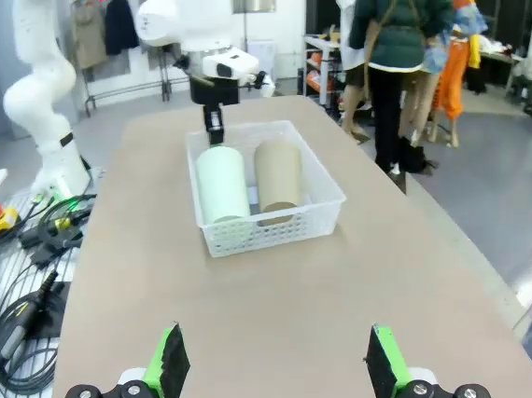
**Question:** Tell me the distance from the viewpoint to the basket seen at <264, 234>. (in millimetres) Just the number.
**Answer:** 485

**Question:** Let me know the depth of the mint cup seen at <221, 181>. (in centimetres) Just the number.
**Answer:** 50.0

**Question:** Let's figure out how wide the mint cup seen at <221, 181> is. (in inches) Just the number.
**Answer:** 2.9

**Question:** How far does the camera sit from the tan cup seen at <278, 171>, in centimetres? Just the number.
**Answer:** 51.5

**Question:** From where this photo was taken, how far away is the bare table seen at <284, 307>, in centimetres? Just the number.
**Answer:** 42.7

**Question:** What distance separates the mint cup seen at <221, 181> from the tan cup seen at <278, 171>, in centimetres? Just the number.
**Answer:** 8.8

